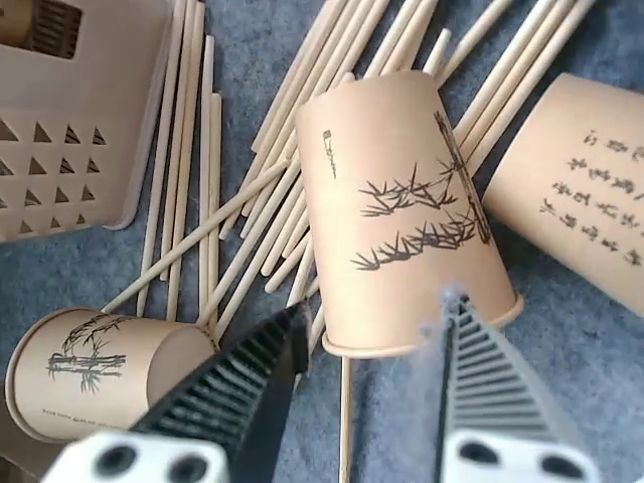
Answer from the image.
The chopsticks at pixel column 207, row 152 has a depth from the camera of 23.9 centimetres.
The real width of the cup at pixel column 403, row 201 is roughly 5.8 centimetres.
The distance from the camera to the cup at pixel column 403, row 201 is 14.2 centimetres.
